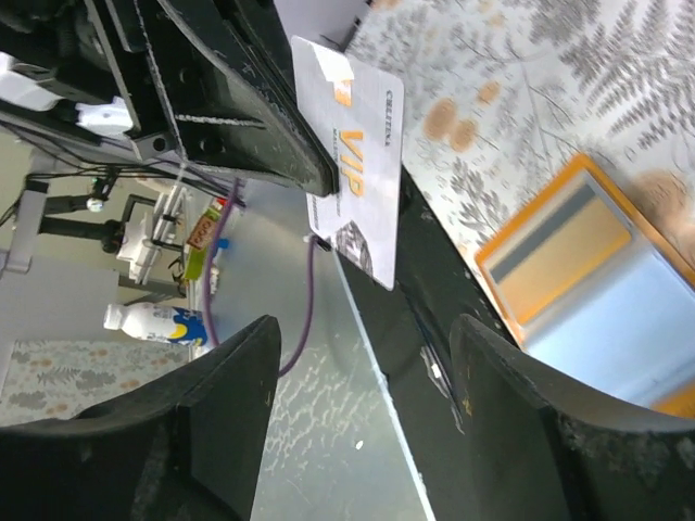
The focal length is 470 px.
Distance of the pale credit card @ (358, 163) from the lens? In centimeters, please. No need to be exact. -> 16
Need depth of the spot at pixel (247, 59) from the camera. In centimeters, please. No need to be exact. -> 18
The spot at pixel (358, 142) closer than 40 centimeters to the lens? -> Yes
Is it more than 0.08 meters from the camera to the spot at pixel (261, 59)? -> Yes
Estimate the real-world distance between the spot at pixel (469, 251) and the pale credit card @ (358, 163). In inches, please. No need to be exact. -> 8
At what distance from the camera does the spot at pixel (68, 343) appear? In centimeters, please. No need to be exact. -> 213
